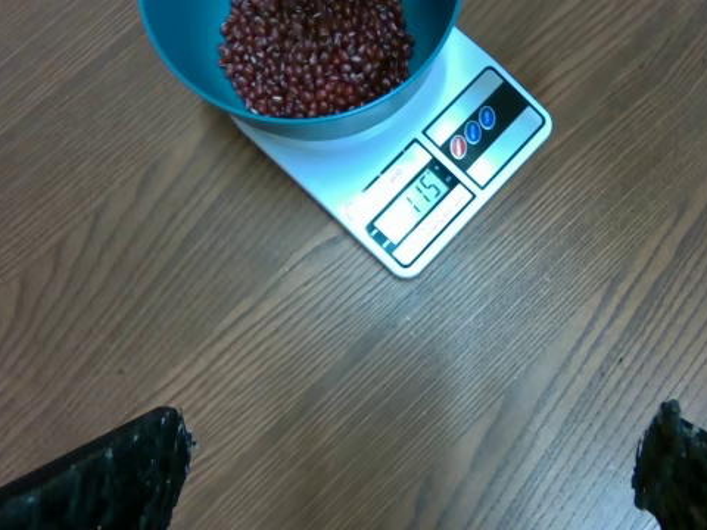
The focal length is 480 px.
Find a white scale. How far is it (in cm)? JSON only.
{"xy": [405, 177], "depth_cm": 31.3}
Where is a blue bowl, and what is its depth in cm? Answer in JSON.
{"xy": [173, 22], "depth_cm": 25.5}
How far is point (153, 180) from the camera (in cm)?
32.9
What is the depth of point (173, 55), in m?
0.242
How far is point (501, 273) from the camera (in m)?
0.325
